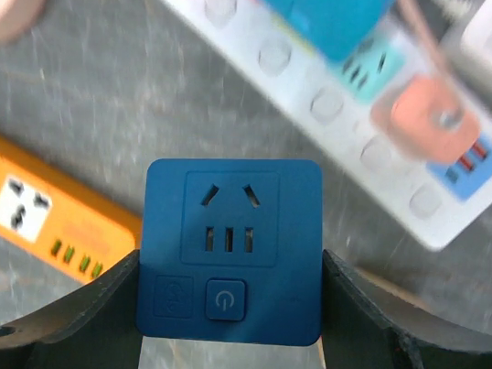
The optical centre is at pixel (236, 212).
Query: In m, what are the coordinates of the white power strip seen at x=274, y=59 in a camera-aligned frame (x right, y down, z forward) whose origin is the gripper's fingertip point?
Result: (0.024, -0.106, 0.081)
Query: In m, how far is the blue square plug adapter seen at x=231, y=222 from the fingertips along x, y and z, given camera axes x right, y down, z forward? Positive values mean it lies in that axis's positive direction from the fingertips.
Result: (0.000, -0.014, -0.025)
